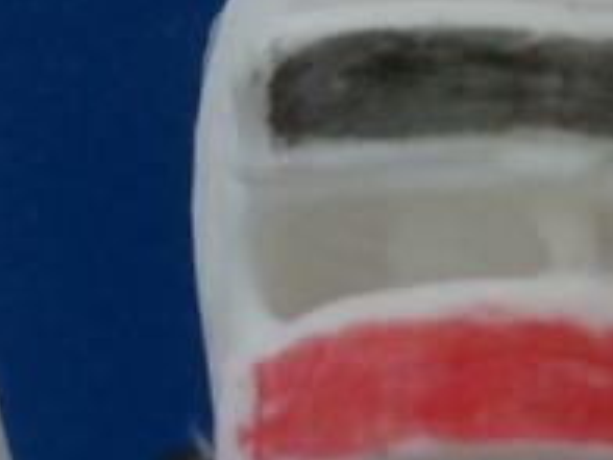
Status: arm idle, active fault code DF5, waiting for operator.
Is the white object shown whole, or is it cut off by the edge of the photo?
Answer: Cut off by the edge
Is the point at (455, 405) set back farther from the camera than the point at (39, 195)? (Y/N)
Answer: N
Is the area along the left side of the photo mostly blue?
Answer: Yes, the left side is mostly a plain dark blue.
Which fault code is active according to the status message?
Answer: The active fault code is DF5.
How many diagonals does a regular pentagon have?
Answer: A regular pentagon has five diagonals.
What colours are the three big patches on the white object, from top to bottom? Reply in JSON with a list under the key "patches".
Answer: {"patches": ["black", "grey", "red"]}
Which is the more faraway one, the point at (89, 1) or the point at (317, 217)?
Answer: point at (89, 1)
